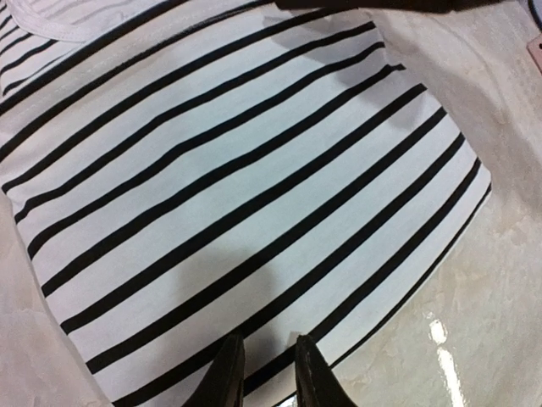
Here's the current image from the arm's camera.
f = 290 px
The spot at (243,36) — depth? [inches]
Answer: 5.5 inches
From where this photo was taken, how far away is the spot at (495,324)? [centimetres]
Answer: 15.0 centimetres
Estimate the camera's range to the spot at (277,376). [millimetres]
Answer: 94 millimetres
